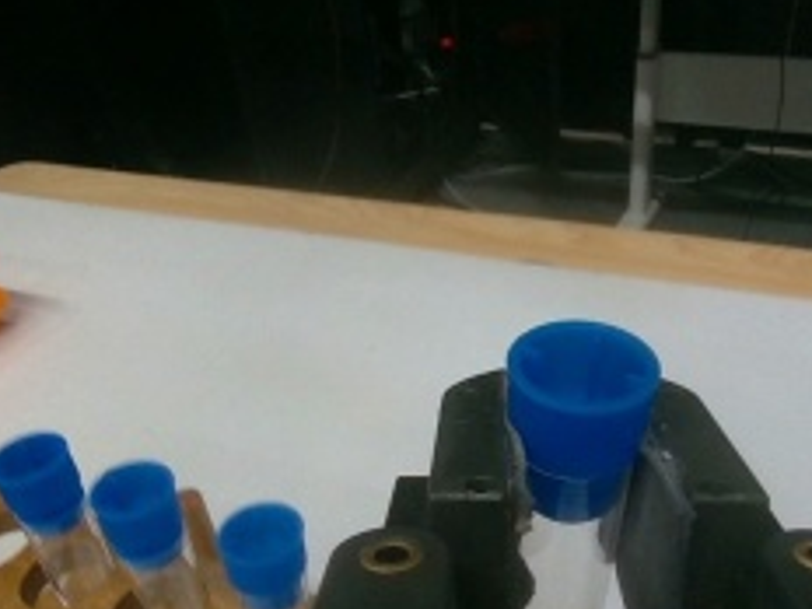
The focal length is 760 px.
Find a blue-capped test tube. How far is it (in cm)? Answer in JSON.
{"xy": [33, 477], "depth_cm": 15.8}
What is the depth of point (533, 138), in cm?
191.4
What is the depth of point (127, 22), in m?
1.55
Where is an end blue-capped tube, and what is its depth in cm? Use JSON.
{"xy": [260, 537], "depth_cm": 14.7}
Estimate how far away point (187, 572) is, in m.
0.17
